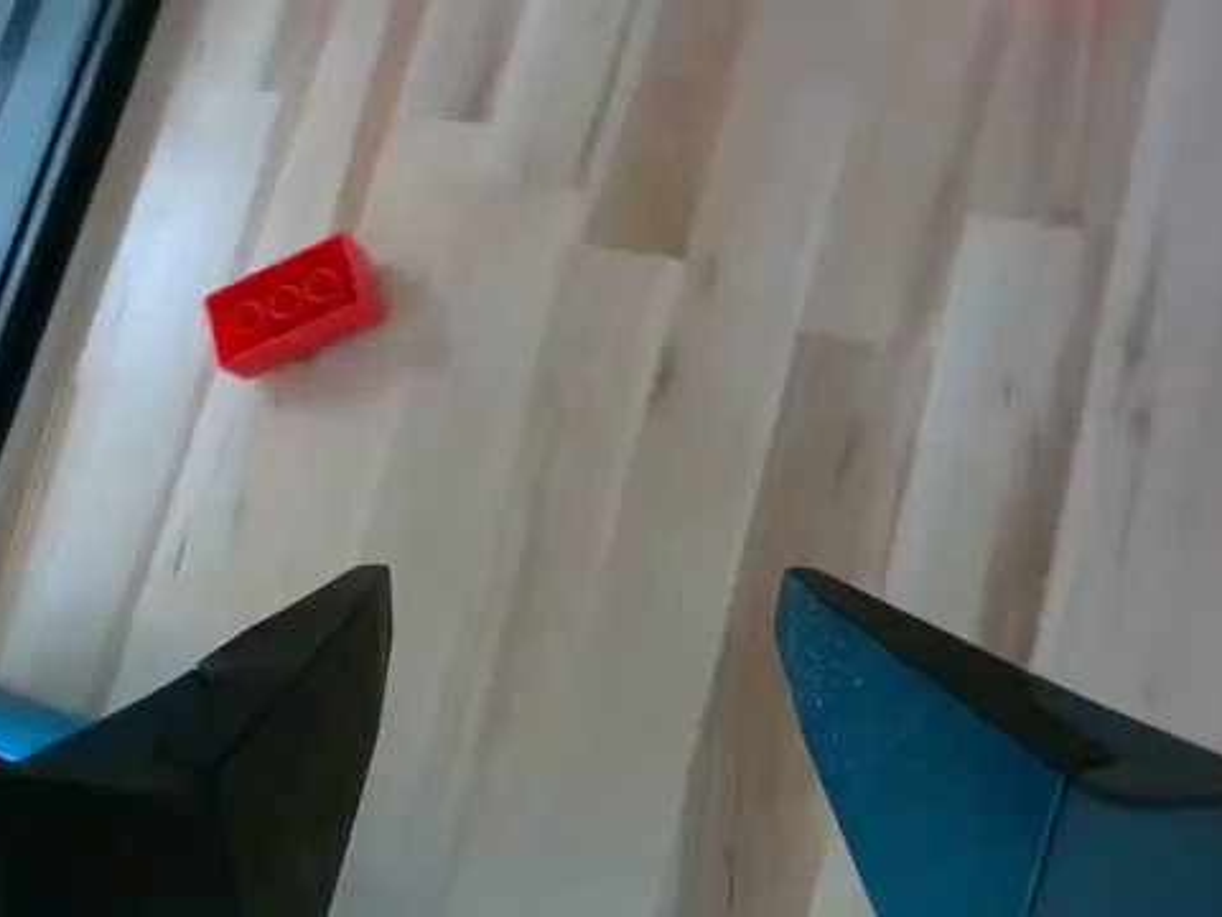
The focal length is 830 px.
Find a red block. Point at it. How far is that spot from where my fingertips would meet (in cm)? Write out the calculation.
Where the fingertips would meet: at (602, 610), depth: about 11.0 cm
Red block: at (301, 304), depth: about 31.6 cm
Forward = object depth - fingertip depth = 31.6 - 11.0 = 20.6 cm
Right of the fingertips: about -9.6 cm
Down from the fingertips: about -8.1 cm
Straight-line distance = sqrt(forward^2 + right^2 + down^2) = sqrt(20.6^2 + (-9.6)^2 + (-8.1)^2) = 24.1 cm
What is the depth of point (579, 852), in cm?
26.7
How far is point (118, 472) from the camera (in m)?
0.346
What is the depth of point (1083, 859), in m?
0.059
